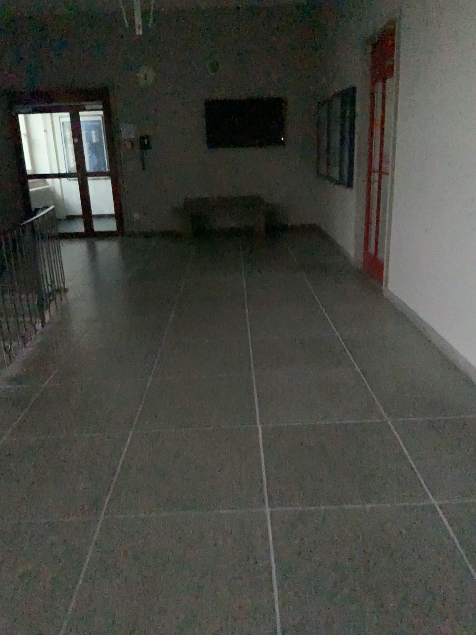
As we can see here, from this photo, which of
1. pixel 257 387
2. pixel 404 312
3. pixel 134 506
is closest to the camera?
pixel 134 506

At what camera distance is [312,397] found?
10.2 feet

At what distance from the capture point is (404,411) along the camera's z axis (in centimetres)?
290

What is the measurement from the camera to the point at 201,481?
2391 millimetres

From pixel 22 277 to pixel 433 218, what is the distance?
124 inches

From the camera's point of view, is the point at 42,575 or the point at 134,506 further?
the point at 134,506

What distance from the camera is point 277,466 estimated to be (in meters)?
2.47

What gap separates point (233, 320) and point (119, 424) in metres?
1.79

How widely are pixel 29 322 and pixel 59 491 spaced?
211 centimetres

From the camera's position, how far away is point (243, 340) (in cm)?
405

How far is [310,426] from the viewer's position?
2.80 m

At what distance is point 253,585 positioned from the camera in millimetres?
1814

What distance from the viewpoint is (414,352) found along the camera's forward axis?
367cm

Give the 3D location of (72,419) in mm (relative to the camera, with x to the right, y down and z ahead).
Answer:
(-935, 616, 2996)

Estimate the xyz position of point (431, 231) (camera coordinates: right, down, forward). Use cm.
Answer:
(142, -58, 385)

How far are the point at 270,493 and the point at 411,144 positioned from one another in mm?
3134

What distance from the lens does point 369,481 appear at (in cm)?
233

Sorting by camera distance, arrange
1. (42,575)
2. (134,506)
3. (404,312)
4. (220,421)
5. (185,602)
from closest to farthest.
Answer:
1. (185,602)
2. (42,575)
3. (134,506)
4. (220,421)
5. (404,312)

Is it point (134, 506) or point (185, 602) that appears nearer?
point (185, 602)

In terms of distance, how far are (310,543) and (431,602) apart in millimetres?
456

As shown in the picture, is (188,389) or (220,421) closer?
(220,421)

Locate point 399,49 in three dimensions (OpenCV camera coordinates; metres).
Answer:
(1.38, -2.22, 4.50)

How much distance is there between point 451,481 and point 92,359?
2.53 metres
